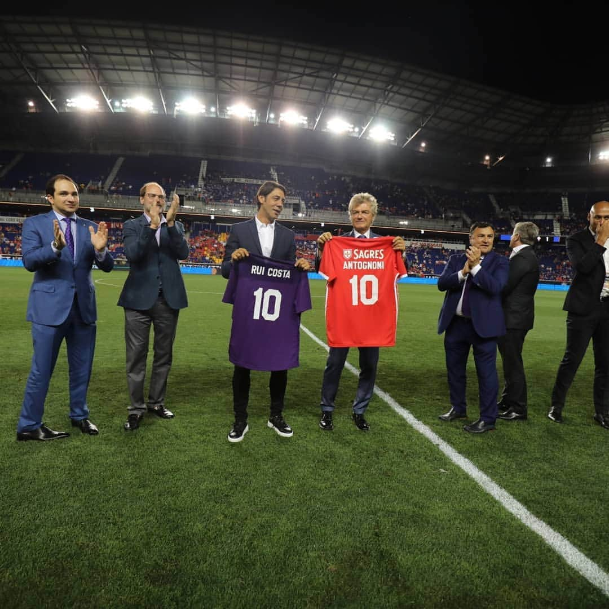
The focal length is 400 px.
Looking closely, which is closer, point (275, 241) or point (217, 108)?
point (275, 241)

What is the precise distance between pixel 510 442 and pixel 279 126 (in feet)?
122

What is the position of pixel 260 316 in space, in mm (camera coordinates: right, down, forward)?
(-388, 108, 3537)

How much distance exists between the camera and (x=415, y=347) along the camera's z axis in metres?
8.22

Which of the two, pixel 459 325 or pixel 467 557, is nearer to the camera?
pixel 467 557

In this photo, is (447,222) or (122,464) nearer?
(122,464)

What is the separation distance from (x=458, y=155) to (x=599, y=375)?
41.5 metres

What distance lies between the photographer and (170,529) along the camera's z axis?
2.20 meters

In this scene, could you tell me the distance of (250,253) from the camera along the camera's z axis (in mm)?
3473

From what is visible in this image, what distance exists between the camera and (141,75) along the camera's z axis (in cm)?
2955

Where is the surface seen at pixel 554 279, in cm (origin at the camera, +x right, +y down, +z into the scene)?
(2487, -250, 3962)

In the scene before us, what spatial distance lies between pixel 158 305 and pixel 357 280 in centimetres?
195

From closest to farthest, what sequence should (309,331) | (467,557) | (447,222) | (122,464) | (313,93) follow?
(467,557) < (122,464) < (309,331) < (313,93) < (447,222)

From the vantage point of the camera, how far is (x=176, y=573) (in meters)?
1.88

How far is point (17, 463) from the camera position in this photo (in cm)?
289

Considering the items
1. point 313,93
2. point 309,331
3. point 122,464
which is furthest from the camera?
point 313,93

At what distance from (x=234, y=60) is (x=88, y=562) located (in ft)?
105

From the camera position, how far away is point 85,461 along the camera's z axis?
297 centimetres

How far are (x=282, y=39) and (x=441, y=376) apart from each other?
26.7 metres

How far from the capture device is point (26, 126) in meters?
36.0

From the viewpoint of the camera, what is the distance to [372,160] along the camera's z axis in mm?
42281

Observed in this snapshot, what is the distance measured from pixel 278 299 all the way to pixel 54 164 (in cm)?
4584

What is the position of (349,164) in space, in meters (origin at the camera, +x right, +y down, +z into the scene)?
(4.96, -15.44, 44.09)
